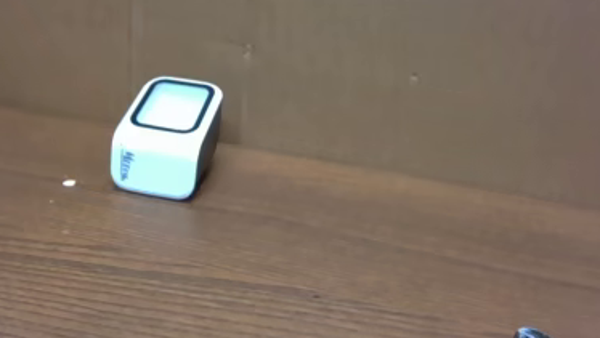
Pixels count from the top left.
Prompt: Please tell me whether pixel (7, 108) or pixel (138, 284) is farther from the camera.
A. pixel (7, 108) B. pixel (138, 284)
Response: A. pixel (7, 108)

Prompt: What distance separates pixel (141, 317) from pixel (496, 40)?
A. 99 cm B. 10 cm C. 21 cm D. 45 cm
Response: D. 45 cm

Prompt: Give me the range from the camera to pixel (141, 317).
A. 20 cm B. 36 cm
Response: B. 36 cm

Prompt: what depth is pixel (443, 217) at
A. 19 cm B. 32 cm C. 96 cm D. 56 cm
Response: D. 56 cm

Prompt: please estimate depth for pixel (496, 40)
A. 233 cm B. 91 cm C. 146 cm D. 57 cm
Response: D. 57 cm

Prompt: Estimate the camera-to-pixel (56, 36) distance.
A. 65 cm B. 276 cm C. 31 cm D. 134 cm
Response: A. 65 cm

